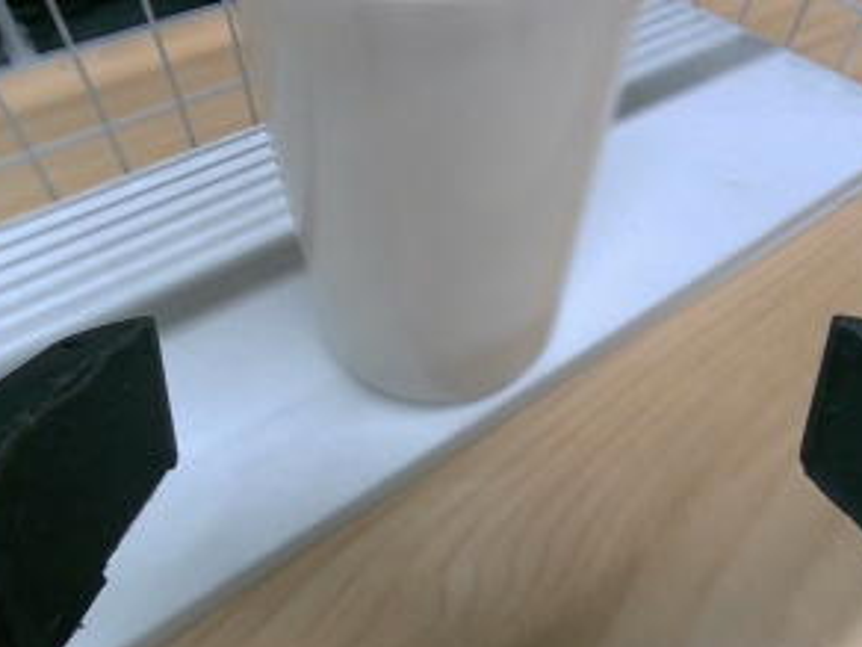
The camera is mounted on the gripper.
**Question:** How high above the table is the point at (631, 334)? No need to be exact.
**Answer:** It's 0 in up.

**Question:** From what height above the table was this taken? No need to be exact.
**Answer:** The camera is at 6 in.

